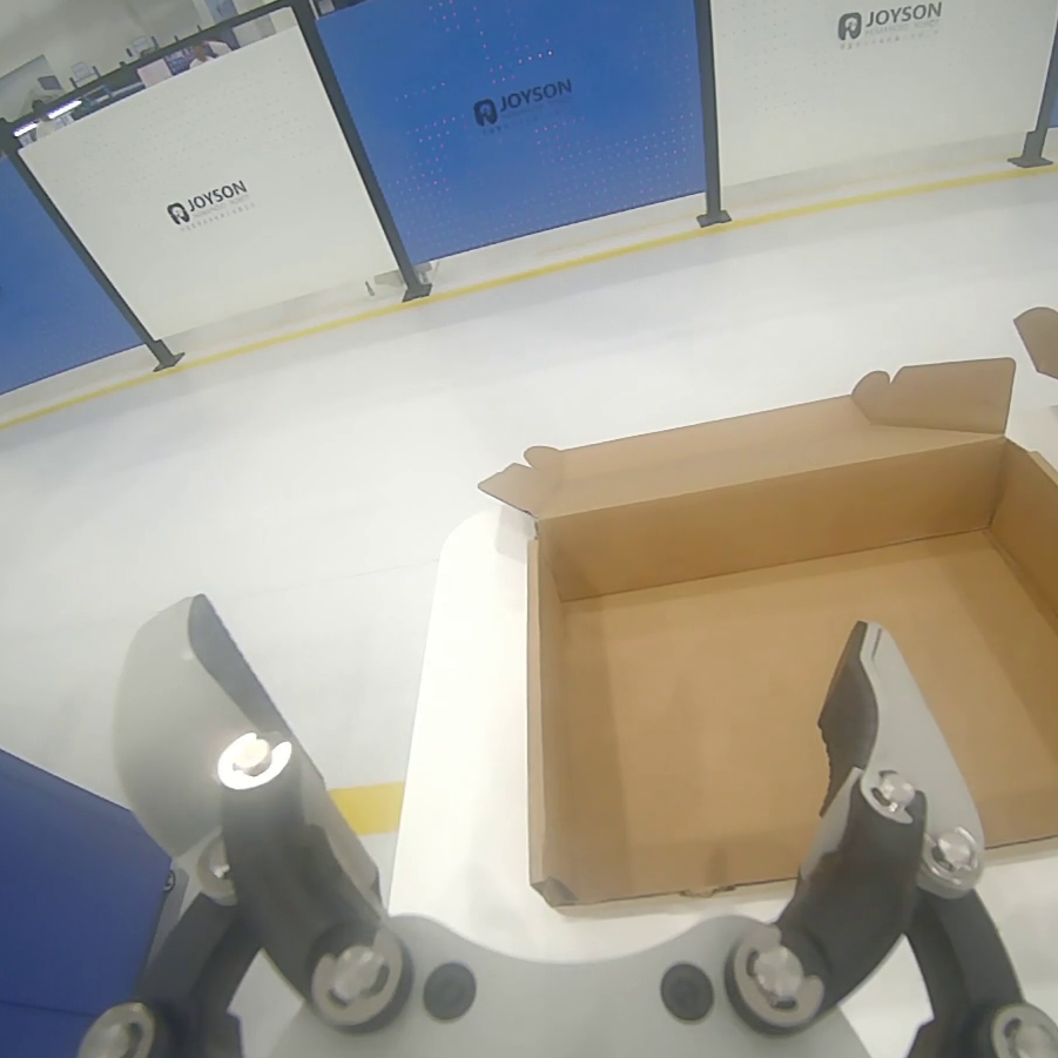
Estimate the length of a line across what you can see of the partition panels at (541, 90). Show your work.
Physical size ≈ 148.2 cm
Opposite edges: (358, 138), (697, 51)
Size in pixels = √((697 − 358)² + (138 − 51)²) = 350 px
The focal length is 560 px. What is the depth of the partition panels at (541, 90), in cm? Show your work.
Depth = focal length × physical size / size in pixels = 560 × 148.2 / 350 = 237.1 cm
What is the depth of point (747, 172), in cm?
254.8
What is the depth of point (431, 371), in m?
2.326
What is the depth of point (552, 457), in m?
0.604
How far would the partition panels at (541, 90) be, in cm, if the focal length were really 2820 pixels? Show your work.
Depth = focal length × physical size / size in pixels = 2820 × 148.2 / 350 = 1194.1 cm
